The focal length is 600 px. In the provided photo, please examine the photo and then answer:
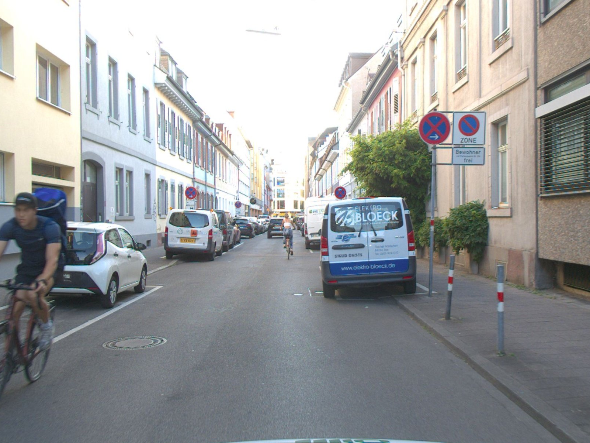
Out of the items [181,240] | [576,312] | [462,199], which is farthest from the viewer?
[181,240]

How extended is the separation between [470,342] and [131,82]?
22.5 metres

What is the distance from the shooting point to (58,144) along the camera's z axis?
674 inches

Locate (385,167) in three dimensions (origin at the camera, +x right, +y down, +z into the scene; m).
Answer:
(2.97, -1.68, 19.52)

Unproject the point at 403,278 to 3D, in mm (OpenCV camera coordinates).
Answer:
(2010, 1000, 11019)

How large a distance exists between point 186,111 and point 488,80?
26277 mm

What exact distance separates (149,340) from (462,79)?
39.5ft

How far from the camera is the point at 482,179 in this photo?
577 inches

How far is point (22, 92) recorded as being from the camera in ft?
48.8

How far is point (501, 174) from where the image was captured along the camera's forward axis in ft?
45.5

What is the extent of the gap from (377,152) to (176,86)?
16207mm

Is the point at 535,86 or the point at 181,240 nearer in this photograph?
the point at 535,86

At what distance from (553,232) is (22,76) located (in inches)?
498

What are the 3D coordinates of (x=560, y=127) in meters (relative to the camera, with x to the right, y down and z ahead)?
(4.76, -1.61, 10.55)

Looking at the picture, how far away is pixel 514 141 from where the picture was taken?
41.0 ft

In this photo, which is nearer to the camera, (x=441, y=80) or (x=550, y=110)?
(x=550, y=110)

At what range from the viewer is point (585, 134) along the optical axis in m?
9.23

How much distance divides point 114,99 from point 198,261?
7024 mm

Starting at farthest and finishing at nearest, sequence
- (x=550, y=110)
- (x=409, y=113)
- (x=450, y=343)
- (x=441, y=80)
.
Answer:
(x=409, y=113)
(x=441, y=80)
(x=550, y=110)
(x=450, y=343)

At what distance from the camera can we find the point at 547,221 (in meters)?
10.9

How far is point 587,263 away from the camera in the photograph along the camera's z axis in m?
9.60

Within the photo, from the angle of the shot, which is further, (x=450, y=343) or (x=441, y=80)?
(x=441, y=80)

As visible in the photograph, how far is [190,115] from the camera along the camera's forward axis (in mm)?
39624
